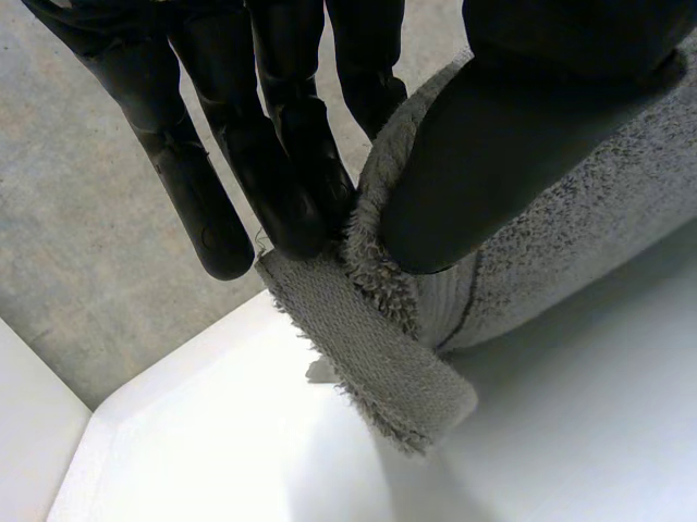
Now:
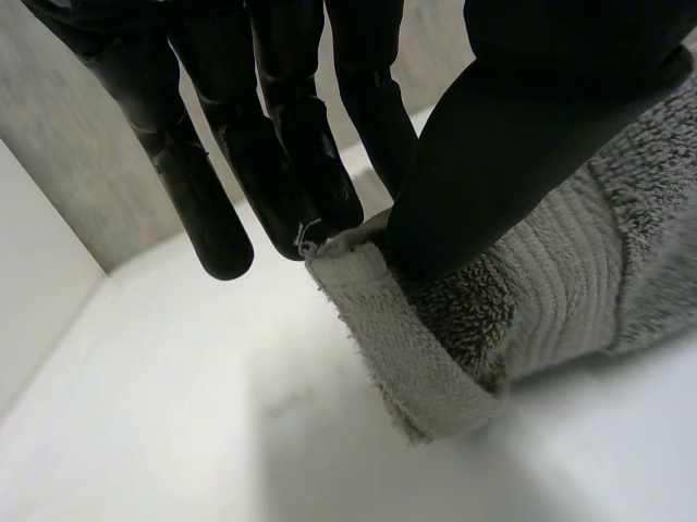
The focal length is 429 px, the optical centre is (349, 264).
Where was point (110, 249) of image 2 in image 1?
[93, 382]
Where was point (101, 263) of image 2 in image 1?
[85, 400]
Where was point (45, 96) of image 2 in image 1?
[19, 240]
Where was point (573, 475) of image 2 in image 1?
out of view
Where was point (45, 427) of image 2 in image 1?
out of view
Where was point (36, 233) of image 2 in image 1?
[15, 385]
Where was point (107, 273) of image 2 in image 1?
[92, 410]
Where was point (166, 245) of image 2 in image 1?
[152, 370]
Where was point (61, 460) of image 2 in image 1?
out of view
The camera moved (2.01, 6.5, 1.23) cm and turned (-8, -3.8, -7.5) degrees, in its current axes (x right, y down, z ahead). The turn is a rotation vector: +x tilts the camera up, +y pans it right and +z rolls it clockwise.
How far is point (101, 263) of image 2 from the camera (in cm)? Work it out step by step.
In image 1: (85, 400)
Lens distortion: small
Without the rotation = (85, 400) rotated by (8, 3.8, 7.5) degrees = (119, 302)
Disparity in y = 302 - 263 = 39 px
Pixels from centre = 302 - 264 = 38 px
Depth = (focal length * move down - pixels from centre * move ahead) / disparity = (429 * 6.5 - 38 * 1.23) / 39 = (2788.5 - 46.74) / 39 = 2741.76 / 39 = 70.3 cm
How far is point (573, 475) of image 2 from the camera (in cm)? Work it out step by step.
In image 1: out of view, so can't triangulate
Depth by eye: about 13.3 cm
